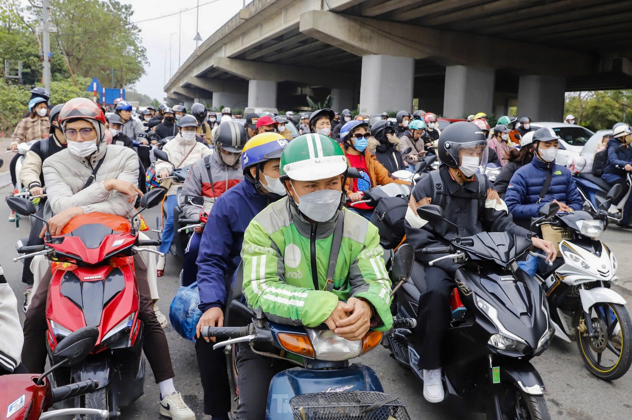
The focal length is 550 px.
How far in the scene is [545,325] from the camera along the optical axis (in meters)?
3.05

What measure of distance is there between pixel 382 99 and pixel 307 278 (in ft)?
89.9

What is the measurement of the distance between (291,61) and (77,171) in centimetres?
4329

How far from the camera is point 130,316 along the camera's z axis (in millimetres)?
3148

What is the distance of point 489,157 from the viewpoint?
10180 millimetres

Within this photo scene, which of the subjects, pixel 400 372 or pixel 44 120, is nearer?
pixel 400 372

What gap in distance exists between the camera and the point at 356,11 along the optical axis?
25.7 meters

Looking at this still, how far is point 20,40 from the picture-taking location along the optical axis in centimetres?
2369

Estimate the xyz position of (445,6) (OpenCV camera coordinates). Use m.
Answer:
(5.28, -8.30, 22.48)

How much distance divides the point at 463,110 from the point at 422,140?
65.7 ft

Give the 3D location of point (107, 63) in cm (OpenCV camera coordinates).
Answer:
(-2110, -1480, 5578)

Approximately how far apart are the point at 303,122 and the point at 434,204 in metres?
13.4

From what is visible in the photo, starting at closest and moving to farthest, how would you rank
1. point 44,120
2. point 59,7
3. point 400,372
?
point 400,372, point 44,120, point 59,7

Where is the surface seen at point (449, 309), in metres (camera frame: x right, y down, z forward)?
(0.86, 0.64, 3.54)

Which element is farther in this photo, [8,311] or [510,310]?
[510,310]

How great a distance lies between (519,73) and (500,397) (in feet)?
108

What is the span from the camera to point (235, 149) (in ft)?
17.1

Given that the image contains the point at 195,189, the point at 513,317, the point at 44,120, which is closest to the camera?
the point at 513,317

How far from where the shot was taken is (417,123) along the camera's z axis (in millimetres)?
11086

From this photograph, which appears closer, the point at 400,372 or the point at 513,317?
the point at 513,317

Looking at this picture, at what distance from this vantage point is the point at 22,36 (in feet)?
85.0

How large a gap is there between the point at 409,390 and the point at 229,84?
207 feet

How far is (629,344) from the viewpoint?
4.09m
